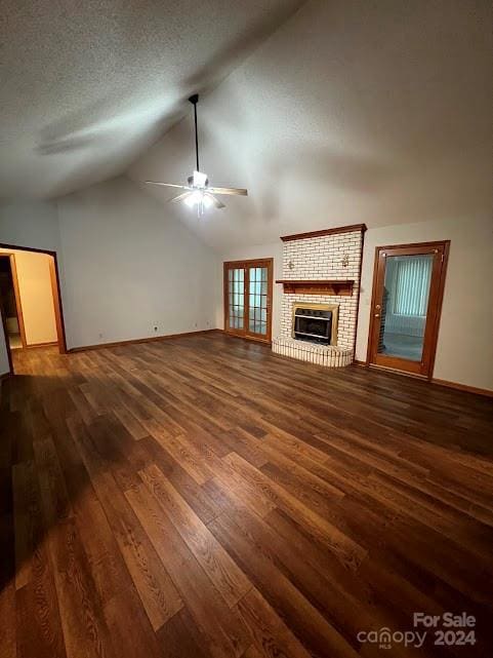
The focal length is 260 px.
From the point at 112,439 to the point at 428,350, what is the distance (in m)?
4.44

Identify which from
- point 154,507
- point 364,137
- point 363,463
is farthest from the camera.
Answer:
point 364,137

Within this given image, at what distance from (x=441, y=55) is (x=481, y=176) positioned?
1528 millimetres

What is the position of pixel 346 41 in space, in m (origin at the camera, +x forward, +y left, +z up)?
(2.14, -0.82, 2.35)

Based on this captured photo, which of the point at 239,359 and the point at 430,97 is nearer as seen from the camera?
the point at 430,97

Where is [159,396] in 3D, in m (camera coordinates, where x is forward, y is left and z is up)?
(3.46, 1.16, -0.90)

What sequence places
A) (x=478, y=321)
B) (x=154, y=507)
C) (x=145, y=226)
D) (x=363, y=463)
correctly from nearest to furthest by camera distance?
(x=154, y=507), (x=363, y=463), (x=478, y=321), (x=145, y=226)

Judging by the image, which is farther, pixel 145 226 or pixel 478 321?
pixel 145 226

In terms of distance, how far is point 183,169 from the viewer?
4.77 meters

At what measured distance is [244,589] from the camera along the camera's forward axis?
4.19 ft

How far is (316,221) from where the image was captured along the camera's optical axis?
4.80m

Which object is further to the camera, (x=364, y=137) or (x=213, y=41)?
(x=364, y=137)

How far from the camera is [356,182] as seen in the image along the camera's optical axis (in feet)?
11.9

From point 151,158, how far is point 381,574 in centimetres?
601

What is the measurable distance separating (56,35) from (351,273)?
14.6ft

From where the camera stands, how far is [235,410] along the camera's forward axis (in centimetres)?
310

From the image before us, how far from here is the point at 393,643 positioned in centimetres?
110

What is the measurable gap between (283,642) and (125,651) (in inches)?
25.3

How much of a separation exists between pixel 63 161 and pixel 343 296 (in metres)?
4.58

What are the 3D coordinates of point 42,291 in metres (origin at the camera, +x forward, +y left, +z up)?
(5.68, 4.45, 0.83)

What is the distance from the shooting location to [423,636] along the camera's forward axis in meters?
1.12

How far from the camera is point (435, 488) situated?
1946mm

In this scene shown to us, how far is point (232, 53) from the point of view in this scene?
2334mm
